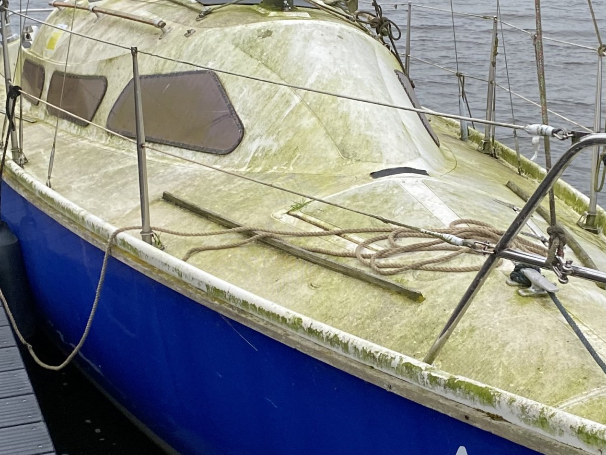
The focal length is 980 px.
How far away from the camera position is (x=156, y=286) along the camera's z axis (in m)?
4.66

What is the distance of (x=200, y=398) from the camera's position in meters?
4.67

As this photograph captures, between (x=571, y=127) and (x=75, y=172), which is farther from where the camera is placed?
(x=571, y=127)

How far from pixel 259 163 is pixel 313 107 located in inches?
17.1

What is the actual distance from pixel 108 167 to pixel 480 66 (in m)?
9.42

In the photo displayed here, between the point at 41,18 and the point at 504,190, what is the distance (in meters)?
9.87

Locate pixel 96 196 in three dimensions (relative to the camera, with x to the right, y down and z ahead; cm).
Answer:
(-113, -17, 550)

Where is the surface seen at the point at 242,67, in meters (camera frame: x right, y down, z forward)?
(-0.34, -0.92, 5.67)

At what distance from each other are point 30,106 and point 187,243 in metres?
3.00

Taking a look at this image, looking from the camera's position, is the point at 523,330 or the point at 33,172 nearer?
the point at 523,330

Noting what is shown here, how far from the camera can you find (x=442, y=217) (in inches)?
175

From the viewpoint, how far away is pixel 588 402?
3.35m

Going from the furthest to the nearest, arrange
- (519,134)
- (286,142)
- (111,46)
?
(519,134) → (111,46) → (286,142)

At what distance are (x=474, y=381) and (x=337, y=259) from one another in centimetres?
119

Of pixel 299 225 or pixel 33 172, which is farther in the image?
pixel 33 172

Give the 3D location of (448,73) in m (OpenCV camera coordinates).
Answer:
(2.33, -2.47, 15.54)

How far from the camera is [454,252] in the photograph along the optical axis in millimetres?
4171

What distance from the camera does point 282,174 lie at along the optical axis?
17.2 feet

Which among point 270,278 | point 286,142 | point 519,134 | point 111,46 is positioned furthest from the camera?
point 519,134

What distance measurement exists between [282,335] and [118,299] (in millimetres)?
1360

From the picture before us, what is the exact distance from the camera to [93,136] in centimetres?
634

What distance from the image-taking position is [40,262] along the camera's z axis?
5947 millimetres

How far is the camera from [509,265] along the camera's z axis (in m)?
4.09
